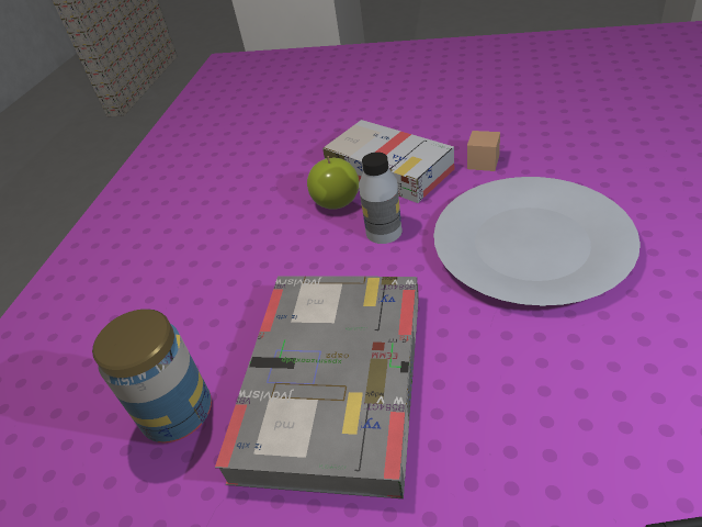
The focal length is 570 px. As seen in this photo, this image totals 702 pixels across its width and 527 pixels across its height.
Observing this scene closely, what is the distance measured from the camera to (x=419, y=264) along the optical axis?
0.681 metres

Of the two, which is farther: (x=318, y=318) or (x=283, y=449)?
(x=318, y=318)

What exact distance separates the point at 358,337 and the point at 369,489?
147 millimetres

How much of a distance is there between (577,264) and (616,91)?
0.419 m

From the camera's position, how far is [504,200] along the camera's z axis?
28.83 inches

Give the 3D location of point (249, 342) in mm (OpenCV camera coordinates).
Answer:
(-112, 86, 627)

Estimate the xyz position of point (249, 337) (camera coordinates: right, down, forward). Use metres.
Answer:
(-0.113, 0.082, 0.632)

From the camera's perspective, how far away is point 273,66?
1.164 m

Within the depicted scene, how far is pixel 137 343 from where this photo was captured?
485mm

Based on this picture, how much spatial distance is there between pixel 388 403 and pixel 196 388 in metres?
0.180

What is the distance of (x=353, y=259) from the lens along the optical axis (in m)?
0.703

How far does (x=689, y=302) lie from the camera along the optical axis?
0.585 metres

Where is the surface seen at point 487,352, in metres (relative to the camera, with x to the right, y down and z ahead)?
(0.137, 0.090, 0.573)

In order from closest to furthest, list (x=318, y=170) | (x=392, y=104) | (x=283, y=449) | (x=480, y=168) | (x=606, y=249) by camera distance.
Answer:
(x=283, y=449) → (x=606, y=249) → (x=318, y=170) → (x=480, y=168) → (x=392, y=104)

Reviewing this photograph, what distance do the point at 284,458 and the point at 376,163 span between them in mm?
338

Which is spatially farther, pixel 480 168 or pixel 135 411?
pixel 480 168

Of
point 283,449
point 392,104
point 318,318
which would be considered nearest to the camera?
point 283,449

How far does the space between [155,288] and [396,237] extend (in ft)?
1.014

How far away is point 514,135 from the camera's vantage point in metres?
0.856

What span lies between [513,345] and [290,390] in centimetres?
22.8

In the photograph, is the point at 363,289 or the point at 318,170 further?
the point at 318,170

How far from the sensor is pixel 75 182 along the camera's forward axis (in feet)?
8.477

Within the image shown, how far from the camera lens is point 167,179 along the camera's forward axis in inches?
35.42
